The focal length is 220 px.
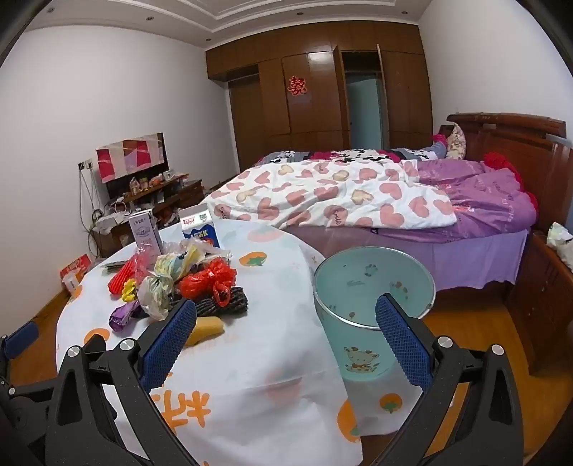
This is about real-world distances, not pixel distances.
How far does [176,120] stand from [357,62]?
315.0 cm

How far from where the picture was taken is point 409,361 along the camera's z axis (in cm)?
6.7

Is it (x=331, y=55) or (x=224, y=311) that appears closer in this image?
(x=224, y=311)

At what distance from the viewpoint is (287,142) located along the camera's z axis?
341.9 cm

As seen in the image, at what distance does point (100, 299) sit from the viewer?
348mm

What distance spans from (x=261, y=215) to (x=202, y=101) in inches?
128.69

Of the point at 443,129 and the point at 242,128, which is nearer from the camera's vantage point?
the point at 443,129

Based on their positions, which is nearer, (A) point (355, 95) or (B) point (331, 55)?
(B) point (331, 55)

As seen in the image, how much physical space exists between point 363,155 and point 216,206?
139.3 centimetres

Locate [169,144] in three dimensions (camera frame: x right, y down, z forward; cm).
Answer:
(-156.3, -124.0, 255.8)

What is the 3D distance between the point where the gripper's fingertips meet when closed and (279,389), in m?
0.167

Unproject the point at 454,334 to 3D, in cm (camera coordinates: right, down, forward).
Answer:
(83.1, 48.3, 75.4)

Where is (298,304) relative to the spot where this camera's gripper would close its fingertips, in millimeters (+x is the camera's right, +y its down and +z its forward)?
(20, 64, 181)

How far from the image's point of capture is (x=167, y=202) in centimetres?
216.1

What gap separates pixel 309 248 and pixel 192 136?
328.7 cm

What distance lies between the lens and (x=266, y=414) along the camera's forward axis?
0.186 meters

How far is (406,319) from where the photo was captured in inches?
3.08

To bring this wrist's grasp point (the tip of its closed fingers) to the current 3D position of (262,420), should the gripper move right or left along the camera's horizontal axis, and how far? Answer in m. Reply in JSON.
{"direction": "left", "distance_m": 0.024}

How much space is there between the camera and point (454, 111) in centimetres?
177.1

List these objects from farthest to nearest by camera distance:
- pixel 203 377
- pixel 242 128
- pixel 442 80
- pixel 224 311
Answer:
1. pixel 242 128
2. pixel 442 80
3. pixel 224 311
4. pixel 203 377

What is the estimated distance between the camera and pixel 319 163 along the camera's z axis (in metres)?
1.389

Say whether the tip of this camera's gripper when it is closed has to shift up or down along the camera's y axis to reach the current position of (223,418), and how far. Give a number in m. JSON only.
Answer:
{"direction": "down", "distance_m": 0.154}

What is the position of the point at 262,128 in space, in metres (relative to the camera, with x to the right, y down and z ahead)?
(-0.393, -2.016, 3.834)

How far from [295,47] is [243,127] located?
1916 millimetres

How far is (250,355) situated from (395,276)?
348mm

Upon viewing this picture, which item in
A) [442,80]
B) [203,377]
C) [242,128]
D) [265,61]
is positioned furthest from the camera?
[242,128]

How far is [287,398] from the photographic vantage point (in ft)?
0.698
